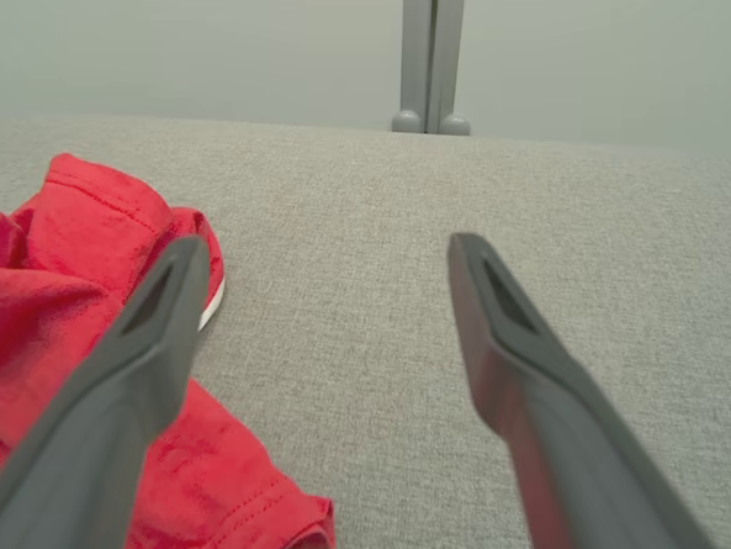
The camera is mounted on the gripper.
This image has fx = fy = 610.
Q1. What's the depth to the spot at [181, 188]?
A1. around 39.8 centimetres

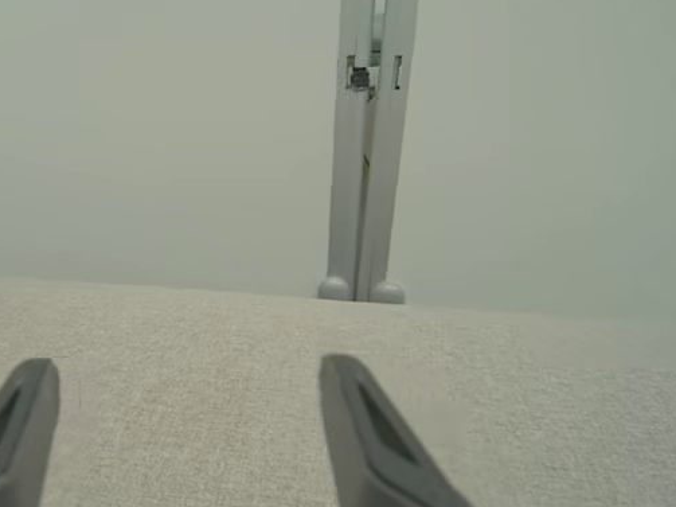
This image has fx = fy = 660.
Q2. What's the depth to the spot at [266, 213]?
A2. around 84.6 centimetres

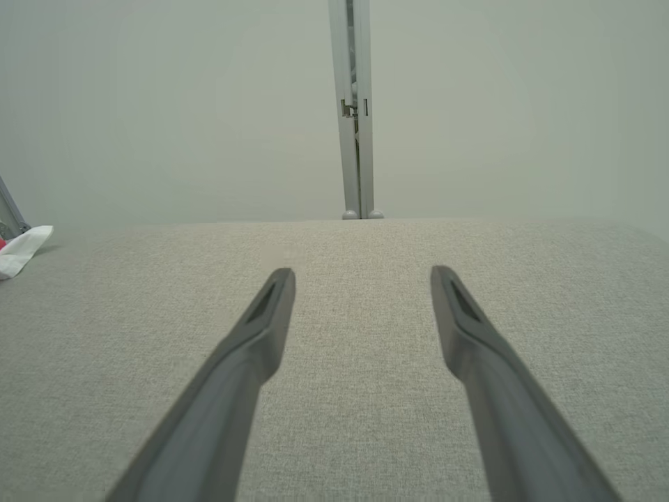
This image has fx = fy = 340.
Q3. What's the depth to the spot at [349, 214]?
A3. around 88.2 centimetres

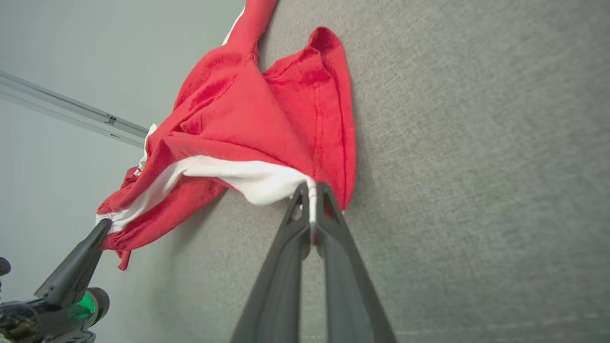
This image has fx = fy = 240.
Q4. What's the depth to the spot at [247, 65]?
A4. around 20.6 centimetres

